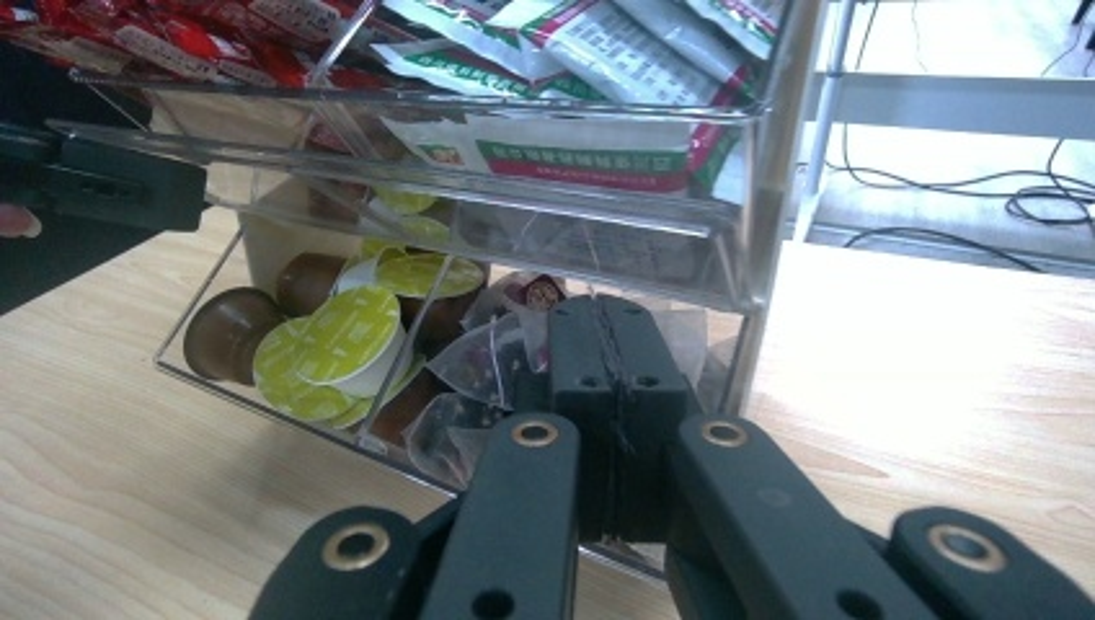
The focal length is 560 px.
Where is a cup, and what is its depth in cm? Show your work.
Pixel: (238, 316)
Edge pixels: (207, 378), (252, 288)
Size in pixels = sqrt((252 - 207)^2 + (378 - 288)^2) = 101 px
Physical size ≈ 5.0 cm
Distance = focal length * physical size / size in pixels = 560 * 5.0 / 101 = 27.7 cm
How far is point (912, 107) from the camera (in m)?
1.488
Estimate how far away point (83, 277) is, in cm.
50.8
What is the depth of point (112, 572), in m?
0.268
